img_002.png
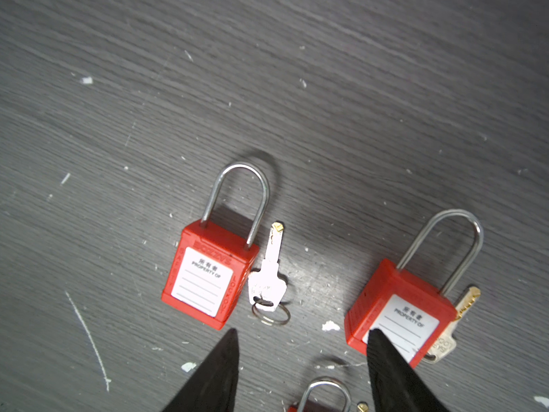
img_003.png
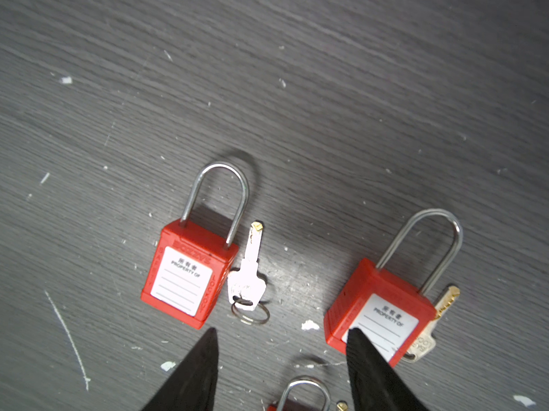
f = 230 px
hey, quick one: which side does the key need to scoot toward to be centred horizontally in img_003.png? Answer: left
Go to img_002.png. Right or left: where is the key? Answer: right
